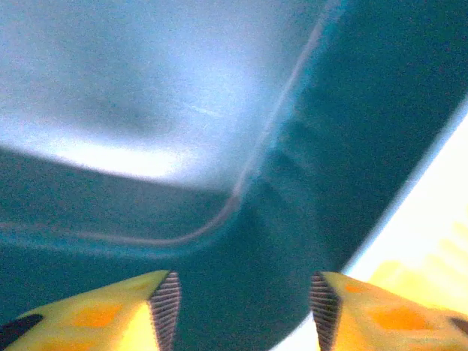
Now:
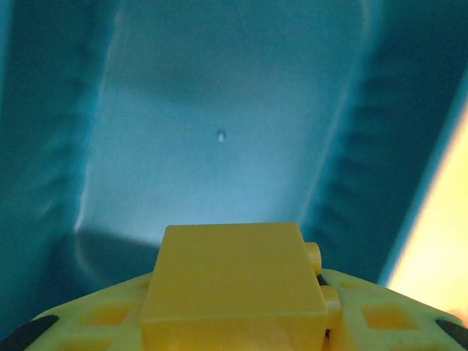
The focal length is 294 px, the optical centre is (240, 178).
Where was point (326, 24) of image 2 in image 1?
out of view
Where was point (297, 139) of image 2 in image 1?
[275, 14]
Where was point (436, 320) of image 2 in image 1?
on the gripper
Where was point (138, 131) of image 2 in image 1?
out of view
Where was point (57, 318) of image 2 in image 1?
on the gripper
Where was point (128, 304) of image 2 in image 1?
on the gripper
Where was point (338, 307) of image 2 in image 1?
on the gripper
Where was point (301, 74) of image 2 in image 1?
out of view
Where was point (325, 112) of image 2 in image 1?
out of view
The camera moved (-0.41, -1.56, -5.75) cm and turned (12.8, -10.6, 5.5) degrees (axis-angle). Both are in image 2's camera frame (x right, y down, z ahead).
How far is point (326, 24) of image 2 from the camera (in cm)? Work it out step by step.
Match in image 1: out of view, so can't triangulate
Estimated depth ≈ 16.2 cm
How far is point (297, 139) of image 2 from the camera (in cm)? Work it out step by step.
Match in image 1: (275, 14)
Lens distortion: small
Corrected for the turn = (275, 14) rotated by (-12.8, 10.6, -5.5) degrees = (314, 83)
Parallax in y = 83 − 139 = -56 px
Pixels from centre = 83 − 178 = -95 px
Depth = (focal length × move down − pixels from centre × move ahead) / parallax = (294 × (-1.56) − (-95) × (-5.75)) / (-56) = (-458.64 − 546.25) / (-56) = -1004.89 / (-56) = 17.9 cm
